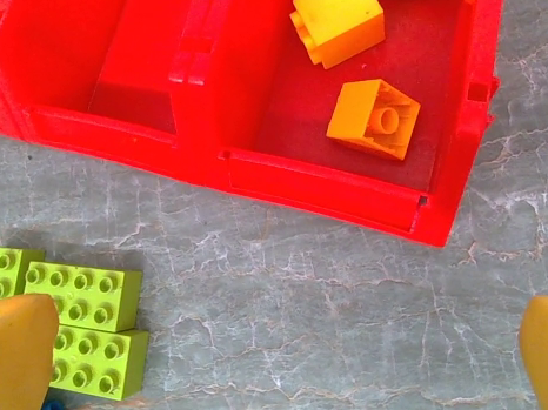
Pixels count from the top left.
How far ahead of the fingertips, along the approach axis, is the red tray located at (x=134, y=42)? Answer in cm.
Estimated 23.5 centimeters.
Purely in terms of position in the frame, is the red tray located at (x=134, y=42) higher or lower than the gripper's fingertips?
The red tray located at (x=134, y=42) is higher in the frame.
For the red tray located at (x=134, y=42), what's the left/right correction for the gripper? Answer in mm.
For the red tray located at (x=134, y=42): 103 millimeters left.
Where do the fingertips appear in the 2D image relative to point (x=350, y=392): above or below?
The fingertips appear above point (x=350, y=392) in the 2D image.
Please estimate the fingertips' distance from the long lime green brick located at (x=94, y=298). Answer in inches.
About 7.7 inches from the long lime green brick located at (x=94, y=298).
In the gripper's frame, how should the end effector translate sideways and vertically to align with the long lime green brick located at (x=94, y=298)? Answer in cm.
To line the gripper up with the long lime green brick located at (x=94, y=298) in its own frame, it should move 10.7 centimeters left and 11.3 centimeters down.
